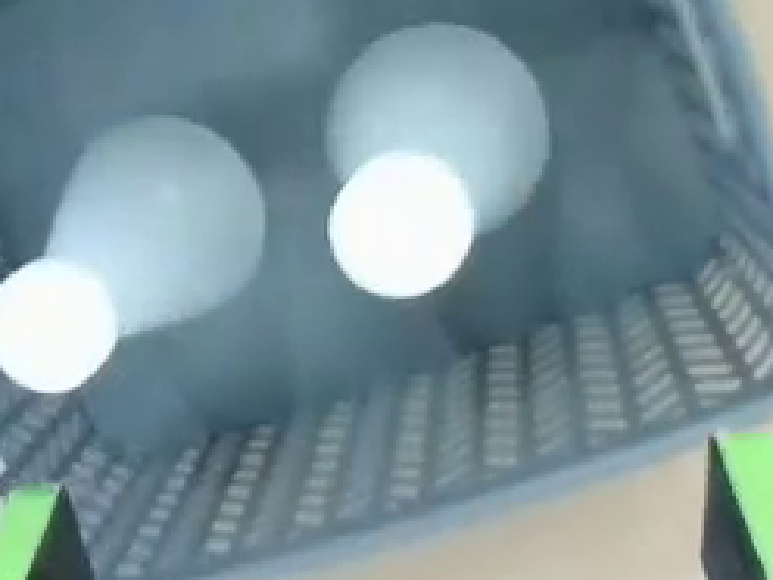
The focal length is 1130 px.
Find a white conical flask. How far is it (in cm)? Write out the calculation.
Location: (160, 229)
Endpoints: (55, 218), (202, 313)
Size in pixels = sqrt((202 - 55)^2 + (313 - 218)^2) = 175 px
Actual size: about 6.3 cm
Distance from the camera = focal length * actual size / size in pixels = 1130 * 6.3 / 175 = 40.7 cm
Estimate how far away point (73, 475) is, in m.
0.460
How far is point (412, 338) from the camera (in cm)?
45.4
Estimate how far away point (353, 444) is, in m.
0.414
